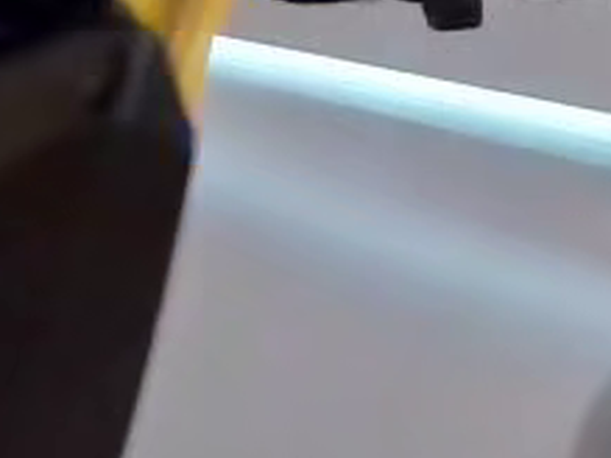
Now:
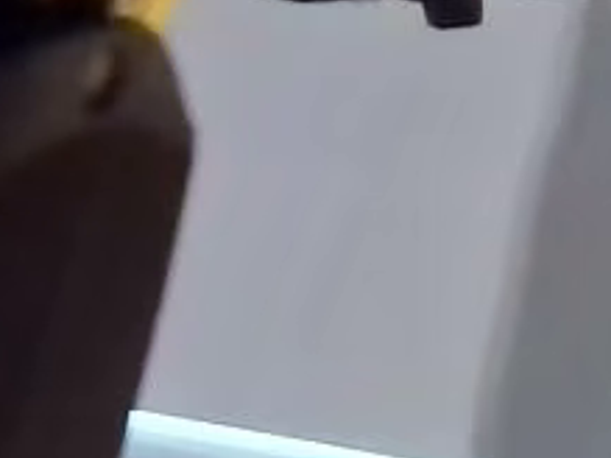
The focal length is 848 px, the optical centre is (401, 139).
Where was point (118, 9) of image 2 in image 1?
on the gripper
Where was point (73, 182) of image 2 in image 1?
on the gripper
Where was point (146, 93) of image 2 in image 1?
on the gripper
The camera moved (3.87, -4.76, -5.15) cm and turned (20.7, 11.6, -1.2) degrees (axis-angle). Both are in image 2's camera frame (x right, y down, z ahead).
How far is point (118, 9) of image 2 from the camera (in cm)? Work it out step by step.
In image 1: it moves with the camera, so can't triangulate
Depth by eye ≈ 7.0 cm
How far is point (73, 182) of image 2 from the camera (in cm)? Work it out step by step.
In image 1: it moves with the camera, so can't triangulate
Depth by eye ≈ 6.7 cm
